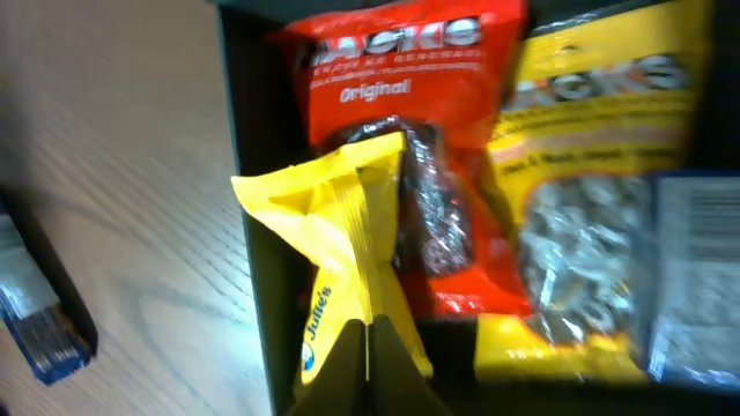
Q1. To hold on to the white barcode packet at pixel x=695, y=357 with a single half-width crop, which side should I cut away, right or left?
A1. left

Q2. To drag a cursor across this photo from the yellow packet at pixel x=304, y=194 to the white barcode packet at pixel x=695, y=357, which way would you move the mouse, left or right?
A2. right

